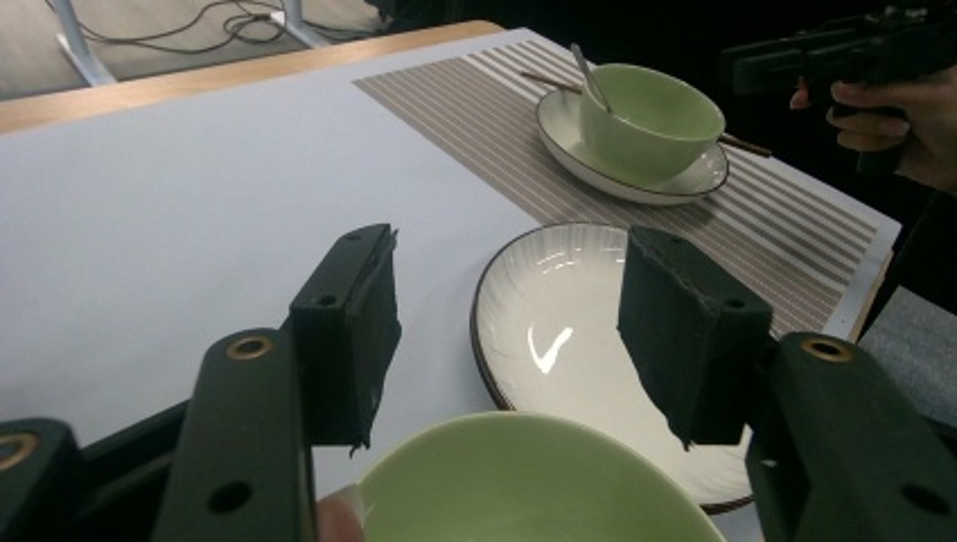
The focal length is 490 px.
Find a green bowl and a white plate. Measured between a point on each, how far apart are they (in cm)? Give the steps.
Green bowl: at (506, 477), depth ≈ 17.0 cm
White plate: at (675, 190), depth ≈ 41.3 cm
Gap in the image plane ≈ 21.1 cm
Depth gap = 41.3 - 17.0 = 24.3 cm
Total distance = sqrt(gap in the image plane^2 + depth gap^2) = sqrt(21.1^2 + 24.3^2) = 32.2 cm
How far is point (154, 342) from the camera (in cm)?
25.2
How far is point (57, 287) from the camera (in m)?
0.264
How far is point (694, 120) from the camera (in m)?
0.431
